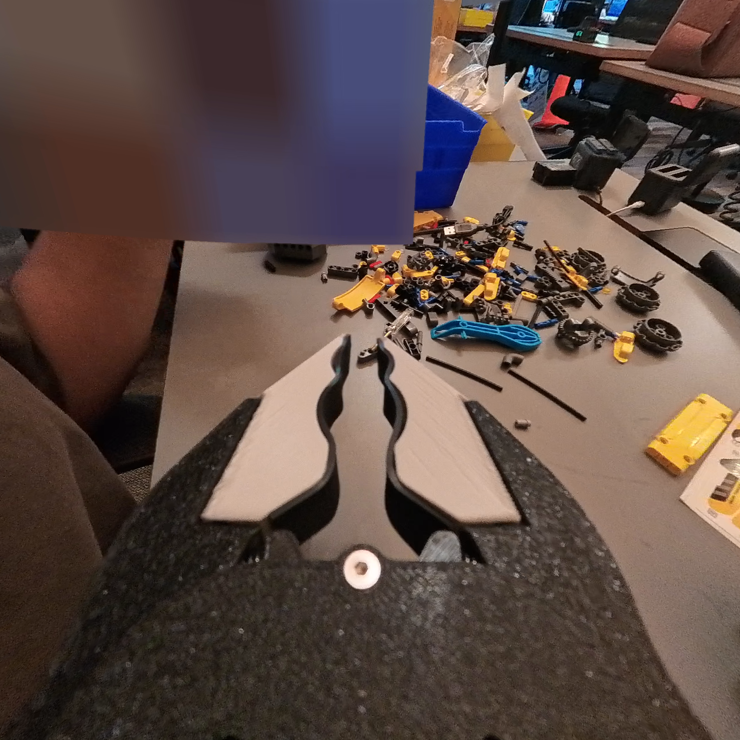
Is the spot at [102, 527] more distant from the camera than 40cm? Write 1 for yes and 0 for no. 0
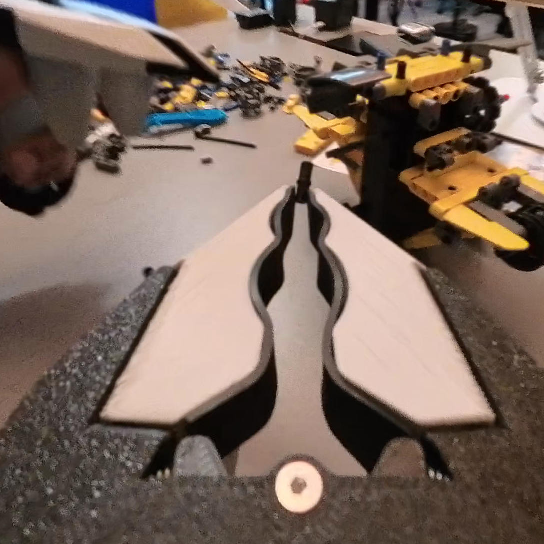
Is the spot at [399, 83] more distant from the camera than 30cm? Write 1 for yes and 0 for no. 0
